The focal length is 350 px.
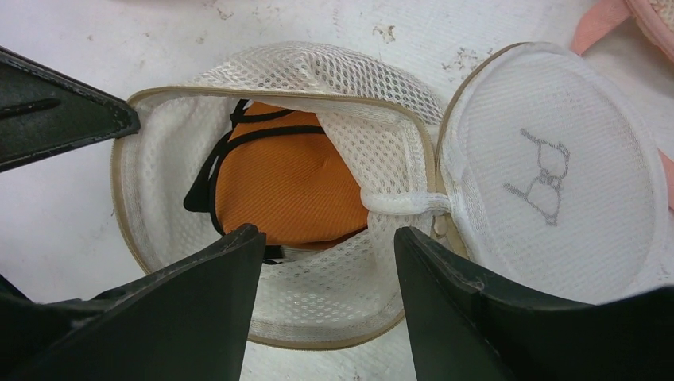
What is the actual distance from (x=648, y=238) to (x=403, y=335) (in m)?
0.16

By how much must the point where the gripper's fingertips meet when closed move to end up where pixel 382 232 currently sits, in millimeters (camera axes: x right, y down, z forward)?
(26, 2, 18)

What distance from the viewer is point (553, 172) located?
202mm

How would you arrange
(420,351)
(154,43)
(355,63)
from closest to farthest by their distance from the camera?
(420,351), (355,63), (154,43)

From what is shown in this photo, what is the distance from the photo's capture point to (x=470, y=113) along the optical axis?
178 mm

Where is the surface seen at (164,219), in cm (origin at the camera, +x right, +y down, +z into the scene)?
(-9.8, 1.7, 19.7)

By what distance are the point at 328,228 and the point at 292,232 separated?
1.8 centimetres

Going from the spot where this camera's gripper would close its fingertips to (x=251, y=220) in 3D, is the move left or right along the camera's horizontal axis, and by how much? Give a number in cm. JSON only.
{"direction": "left", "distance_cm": 4.0}

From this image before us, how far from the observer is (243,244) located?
0.391 ft

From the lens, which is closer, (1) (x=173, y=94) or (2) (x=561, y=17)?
(1) (x=173, y=94)

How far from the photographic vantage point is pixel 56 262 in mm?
313

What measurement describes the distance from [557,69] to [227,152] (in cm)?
20.4

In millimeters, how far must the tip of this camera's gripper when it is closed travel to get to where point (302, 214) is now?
33

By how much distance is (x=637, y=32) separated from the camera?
0.766 ft

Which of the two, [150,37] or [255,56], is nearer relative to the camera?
[255,56]

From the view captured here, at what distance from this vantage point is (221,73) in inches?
7.17

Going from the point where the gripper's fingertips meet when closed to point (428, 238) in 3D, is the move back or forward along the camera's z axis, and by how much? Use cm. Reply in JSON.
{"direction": "back", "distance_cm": 2.6}

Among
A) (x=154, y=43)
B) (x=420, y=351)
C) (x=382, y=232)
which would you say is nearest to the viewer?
(x=420, y=351)

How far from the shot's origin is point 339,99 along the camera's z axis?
16.9 centimetres

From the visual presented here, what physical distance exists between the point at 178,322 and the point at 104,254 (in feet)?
0.95

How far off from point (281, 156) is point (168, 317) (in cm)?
14.2

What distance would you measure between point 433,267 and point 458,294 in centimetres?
1.9

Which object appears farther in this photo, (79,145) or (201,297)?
(79,145)

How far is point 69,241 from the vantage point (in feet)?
1.03

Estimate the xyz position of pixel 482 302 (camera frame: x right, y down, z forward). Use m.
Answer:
(0.029, 0.022, 0.067)

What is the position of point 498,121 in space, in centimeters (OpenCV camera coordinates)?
(9.0, -3.8, 18.7)

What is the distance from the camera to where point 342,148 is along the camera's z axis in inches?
7.01
